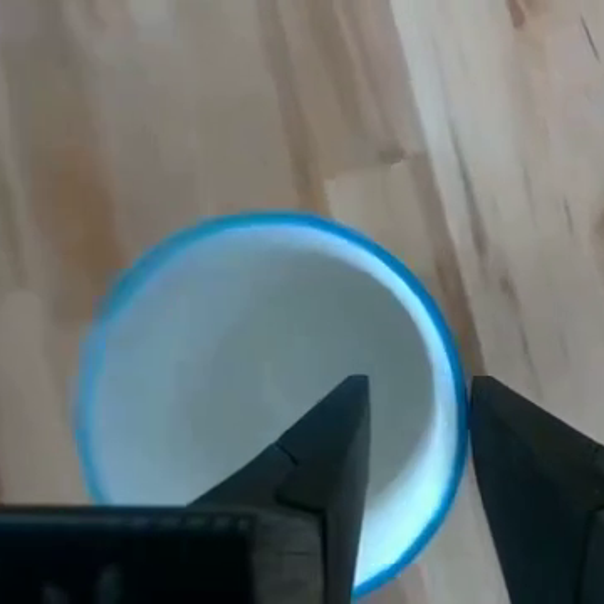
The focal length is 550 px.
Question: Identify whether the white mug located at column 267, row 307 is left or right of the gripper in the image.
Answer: left

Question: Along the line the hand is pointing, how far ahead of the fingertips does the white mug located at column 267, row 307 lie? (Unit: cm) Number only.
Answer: 2.7

